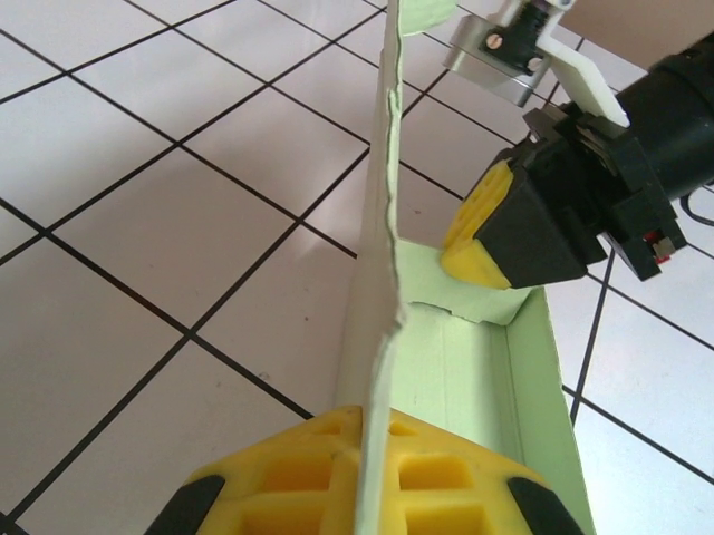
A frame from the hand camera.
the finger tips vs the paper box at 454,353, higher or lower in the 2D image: lower
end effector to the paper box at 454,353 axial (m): 0.14
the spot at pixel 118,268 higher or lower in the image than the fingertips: higher
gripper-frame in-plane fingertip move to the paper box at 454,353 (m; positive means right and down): (0.05, 0.08)
